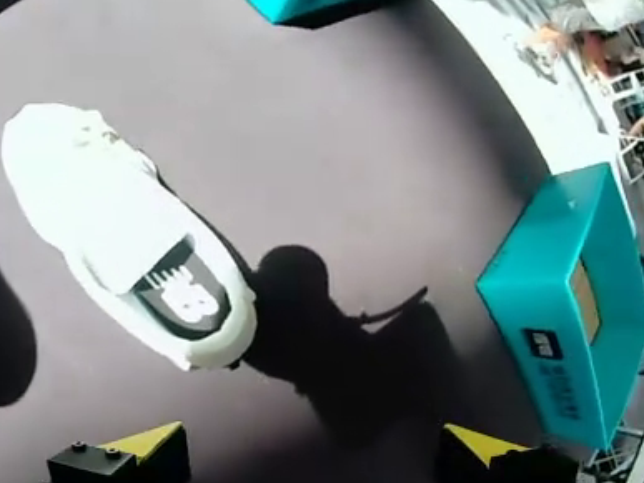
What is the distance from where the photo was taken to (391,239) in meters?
0.386

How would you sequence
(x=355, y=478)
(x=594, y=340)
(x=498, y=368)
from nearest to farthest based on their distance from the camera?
1. (x=355, y=478)
2. (x=498, y=368)
3. (x=594, y=340)

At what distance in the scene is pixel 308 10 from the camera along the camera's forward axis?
1.261 ft

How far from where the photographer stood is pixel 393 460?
0.351 metres

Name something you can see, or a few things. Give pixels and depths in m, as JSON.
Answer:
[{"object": "shoe", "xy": [115, 227], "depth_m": 0.199}]

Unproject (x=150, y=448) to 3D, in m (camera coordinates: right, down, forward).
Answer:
(-0.051, 0.059, 0.081)

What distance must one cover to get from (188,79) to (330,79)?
16.0 centimetres

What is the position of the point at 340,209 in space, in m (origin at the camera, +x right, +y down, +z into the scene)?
(0.019, -0.034, 0.366)

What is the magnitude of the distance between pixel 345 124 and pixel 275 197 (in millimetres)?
123

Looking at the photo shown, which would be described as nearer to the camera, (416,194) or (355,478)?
(355,478)

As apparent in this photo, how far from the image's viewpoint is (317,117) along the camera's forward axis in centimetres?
37.1

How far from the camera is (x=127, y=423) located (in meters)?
0.251

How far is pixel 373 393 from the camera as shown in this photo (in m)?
0.352

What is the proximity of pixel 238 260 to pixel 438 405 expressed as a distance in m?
0.297

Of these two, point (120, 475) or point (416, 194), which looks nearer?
point (120, 475)

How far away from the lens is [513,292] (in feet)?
1.240

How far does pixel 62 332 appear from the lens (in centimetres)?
24.2

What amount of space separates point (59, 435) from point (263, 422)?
208 mm
